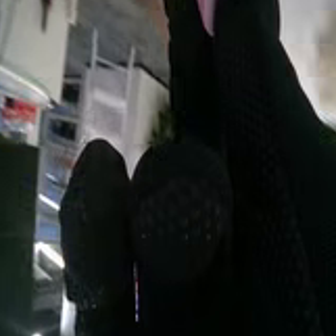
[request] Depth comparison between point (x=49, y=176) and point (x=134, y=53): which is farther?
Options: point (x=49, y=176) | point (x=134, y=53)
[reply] point (x=49, y=176)
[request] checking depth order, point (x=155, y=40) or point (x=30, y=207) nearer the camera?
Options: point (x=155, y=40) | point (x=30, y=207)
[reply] point (x=30, y=207)
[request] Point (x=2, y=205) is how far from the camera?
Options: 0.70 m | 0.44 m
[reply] 0.70 m
